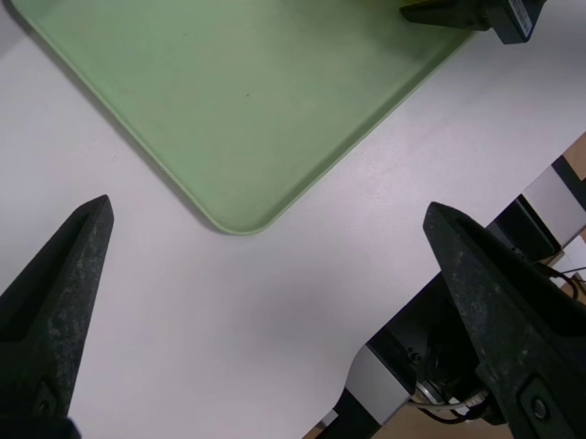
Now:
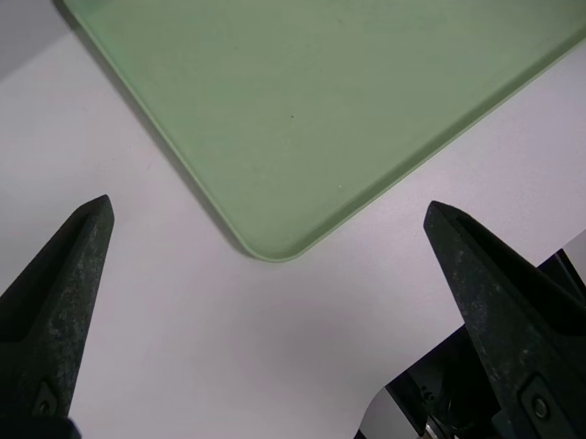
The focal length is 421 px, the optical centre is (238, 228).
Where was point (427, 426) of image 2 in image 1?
[419, 385]
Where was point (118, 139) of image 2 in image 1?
[83, 133]
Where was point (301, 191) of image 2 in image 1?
[263, 166]
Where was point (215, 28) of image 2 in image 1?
[164, 19]
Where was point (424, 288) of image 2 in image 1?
[391, 247]
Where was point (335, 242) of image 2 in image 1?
[301, 211]
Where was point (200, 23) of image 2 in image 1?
[149, 15]
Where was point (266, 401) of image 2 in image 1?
[252, 369]
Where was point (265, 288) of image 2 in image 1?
[239, 261]
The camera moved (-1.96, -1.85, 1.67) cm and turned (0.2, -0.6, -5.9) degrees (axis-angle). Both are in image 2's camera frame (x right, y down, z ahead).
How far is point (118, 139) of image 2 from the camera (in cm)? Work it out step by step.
Same point in image 1: (83, 133)
Lens distortion: small
Without the rotation = (83, 133) rotated by (-0.2, 0.6, 5.9) degrees = (99, 120)
Disparity in x = 99 - 118 = -19 px
Pixels from centre = 99 - 238 = -139 px
Depth = (focal length · move right - pixels from centre · move ahead) / disparity = (421 · (-1.96) - (-139) · 1.67) / (-19) = (-825.16 - (-232.13)) / (-19) = -593.03 / (-19) = 31.2 cm
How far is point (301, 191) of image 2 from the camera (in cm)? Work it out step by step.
Same point in image 1: (263, 166)
Lens distortion: small
Without the rotation = (263, 166) rotated by (-0.2, 0.6, 5.9) degrees = (274, 171)
Disparity in x = 274 - 301 = -27 px
Pixels from centre = 274 - 238 = 36 px
Depth = (focal length · move right - pixels from centre · move ahead) / disparity = (421 · (-1.96) - 36 · 1.67) / (-27) = (-825.16 - 60.12) / (-27) = -885.28 / (-27) = 32.8 cm
